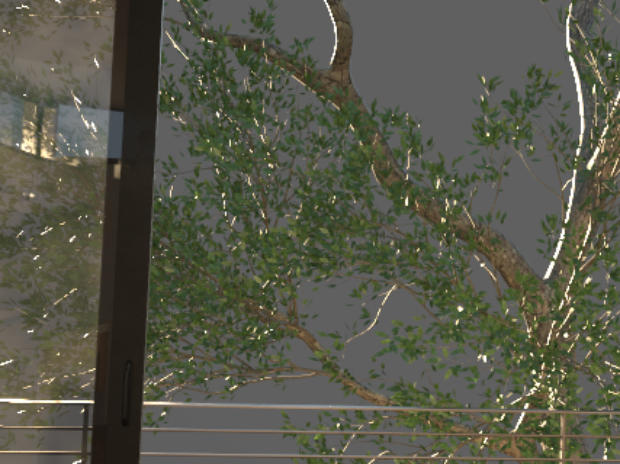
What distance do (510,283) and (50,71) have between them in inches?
375

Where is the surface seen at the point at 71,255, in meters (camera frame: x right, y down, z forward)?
(-0.62, 0.06, 3.53)

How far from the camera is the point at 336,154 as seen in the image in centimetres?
975

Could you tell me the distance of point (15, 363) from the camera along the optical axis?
3528 millimetres

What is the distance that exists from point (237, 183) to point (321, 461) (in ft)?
8.61

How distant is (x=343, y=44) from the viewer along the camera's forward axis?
37.3 ft

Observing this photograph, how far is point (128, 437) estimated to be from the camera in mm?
3511

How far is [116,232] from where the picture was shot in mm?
3530

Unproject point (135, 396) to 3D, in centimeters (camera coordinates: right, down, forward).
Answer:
(-45, 43, 351)

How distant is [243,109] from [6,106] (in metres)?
6.04

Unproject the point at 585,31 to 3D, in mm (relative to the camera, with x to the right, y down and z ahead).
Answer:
(3114, -2279, 14204)

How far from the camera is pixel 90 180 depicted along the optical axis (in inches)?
139

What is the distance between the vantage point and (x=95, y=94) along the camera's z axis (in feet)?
11.6

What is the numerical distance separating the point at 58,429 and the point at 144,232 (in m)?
0.56

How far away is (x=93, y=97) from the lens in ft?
11.6

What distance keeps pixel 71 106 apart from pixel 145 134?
209 mm

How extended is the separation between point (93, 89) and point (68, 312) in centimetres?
60

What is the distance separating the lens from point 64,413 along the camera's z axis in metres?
3.52
